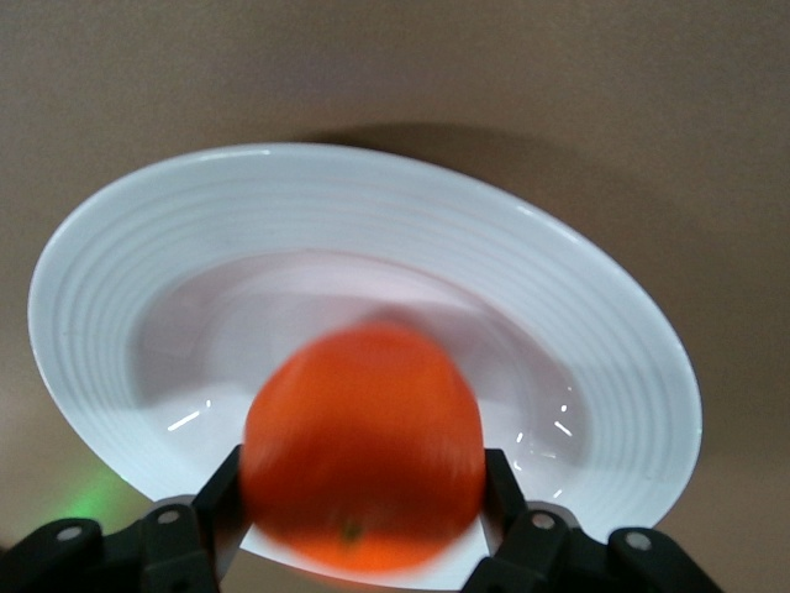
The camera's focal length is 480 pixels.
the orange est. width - 67 mm.
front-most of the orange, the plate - The orange.
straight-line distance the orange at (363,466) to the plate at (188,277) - 74 mm.
